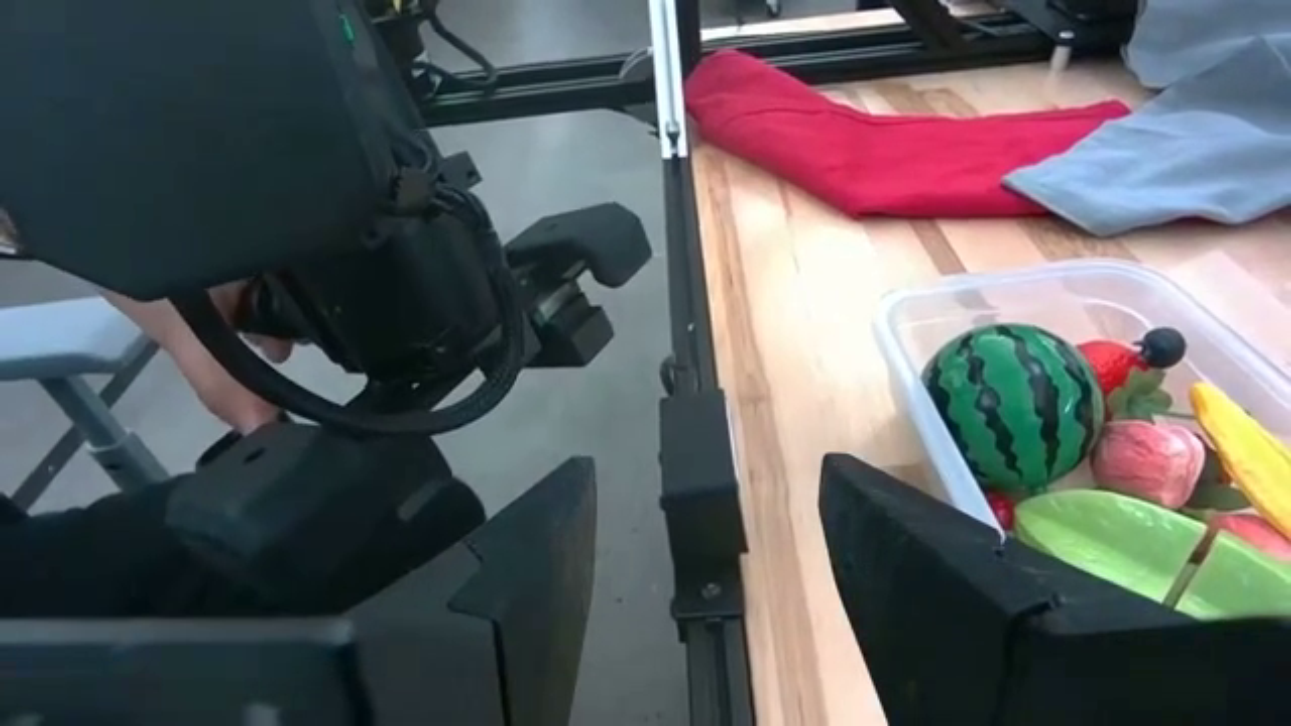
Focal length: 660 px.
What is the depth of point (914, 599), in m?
0.08
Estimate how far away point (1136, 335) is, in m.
0.27
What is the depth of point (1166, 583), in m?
0.19
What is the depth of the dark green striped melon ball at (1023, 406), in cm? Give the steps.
Physical span ≈ 5.7 cm
Opposite edges: (979, 326), (1061, 474)
Span in the image = √((1061 - 979)² + (474 - 326)²) = 169 px
Distance from the camera = focal length · physical span / span in the image = 660 · 5.7 / 169 = 22.3 cm
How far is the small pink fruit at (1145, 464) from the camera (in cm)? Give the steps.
Physical span ≈ 2.5 cm
Opposite edges: (1135, 495), (1158, 424)
Span in the image = √((1158 - 1135)² + (495 - 424)²) = 75 px
Distance from the camera = focal length · physical span / span in the image = 660 · 2.5 / 75 = 22.0 cm
